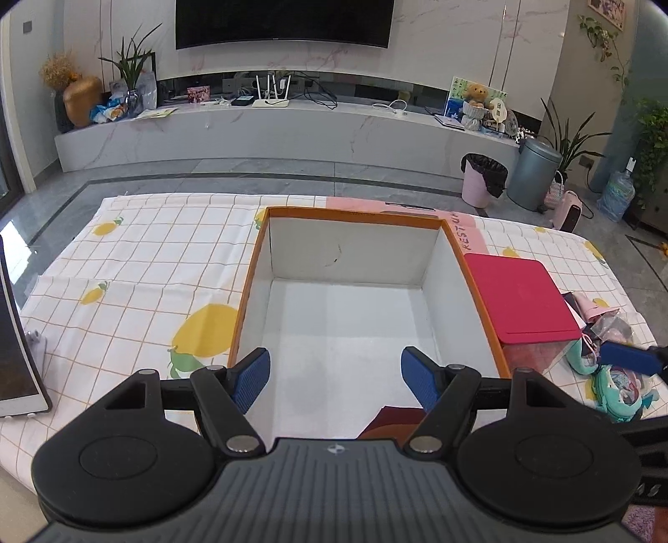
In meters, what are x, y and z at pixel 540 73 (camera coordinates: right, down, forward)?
(1.309, -1.316, 1.338)

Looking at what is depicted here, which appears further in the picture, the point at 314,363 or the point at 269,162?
the point at 269,162

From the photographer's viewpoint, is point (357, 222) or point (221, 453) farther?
point (357, 222)

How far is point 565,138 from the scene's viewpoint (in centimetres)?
146.8

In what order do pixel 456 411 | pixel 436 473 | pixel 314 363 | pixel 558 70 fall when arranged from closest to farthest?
pixel 436 473
pixel 456 411
pixel 314 363
pixel 558 70

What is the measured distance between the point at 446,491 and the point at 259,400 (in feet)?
0.898

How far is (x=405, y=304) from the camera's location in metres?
0.396

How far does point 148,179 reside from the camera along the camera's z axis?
1.415 metres

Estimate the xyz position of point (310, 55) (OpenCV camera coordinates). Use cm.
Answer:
(-13.7, -123.9, 140.6)

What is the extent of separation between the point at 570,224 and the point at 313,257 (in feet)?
5.257

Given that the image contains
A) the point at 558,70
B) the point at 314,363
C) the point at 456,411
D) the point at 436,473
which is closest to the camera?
the point at 436,473

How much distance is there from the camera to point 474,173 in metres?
1.332

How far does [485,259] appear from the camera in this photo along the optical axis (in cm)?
30.4

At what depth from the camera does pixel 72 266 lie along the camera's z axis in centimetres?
38.6

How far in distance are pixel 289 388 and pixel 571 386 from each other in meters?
0.372

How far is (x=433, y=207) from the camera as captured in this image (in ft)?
4.585

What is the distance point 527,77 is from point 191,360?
2208mm

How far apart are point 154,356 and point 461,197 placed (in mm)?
1564

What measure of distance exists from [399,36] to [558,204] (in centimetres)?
129.9

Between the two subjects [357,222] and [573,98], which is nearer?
[357,222]

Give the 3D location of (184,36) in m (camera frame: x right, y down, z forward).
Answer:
(-0.832, -1.341, 1.174)

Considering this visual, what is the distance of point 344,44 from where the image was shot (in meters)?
1.358

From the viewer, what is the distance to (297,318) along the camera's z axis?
1.204ft
